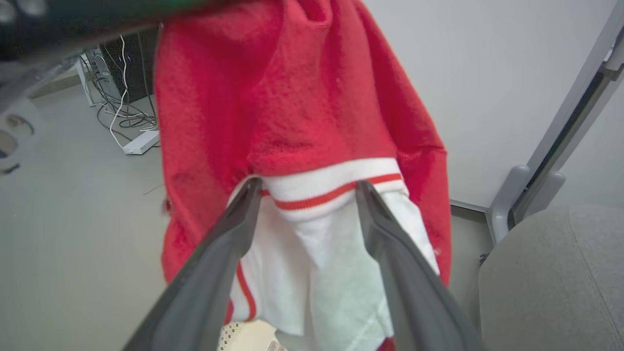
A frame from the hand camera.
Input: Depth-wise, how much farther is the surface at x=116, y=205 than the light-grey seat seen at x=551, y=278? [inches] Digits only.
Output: 21.4
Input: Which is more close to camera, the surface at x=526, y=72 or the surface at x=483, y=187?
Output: surface at x=526, y=72
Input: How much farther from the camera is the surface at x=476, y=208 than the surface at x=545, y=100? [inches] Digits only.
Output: 8.6
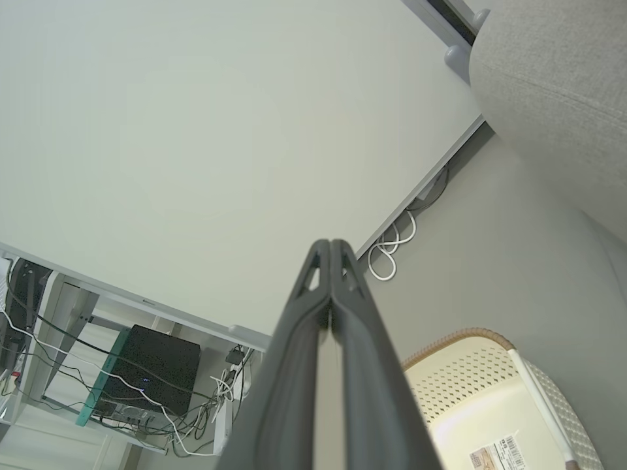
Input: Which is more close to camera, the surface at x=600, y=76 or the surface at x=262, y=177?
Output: surface at x=600, y=76
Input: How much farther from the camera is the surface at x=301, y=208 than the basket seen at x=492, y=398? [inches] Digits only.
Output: 13.1
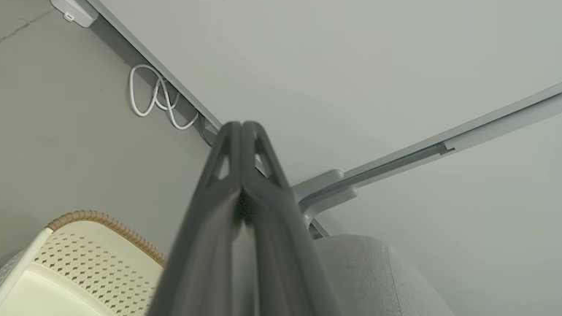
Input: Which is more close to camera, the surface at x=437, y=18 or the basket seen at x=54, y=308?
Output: basket seen at x=54, y=308
